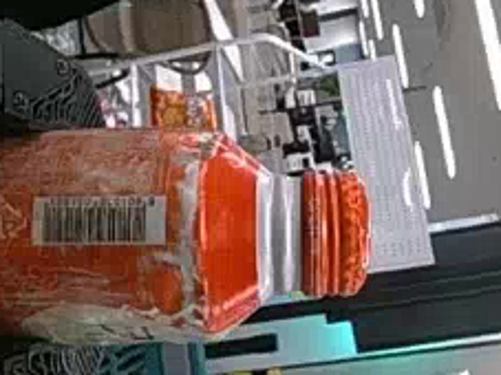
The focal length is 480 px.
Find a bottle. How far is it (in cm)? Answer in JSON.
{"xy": [93, 237], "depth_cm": 12.6}
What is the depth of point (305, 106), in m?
8.983
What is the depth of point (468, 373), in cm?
189.2
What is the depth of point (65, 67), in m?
0.153
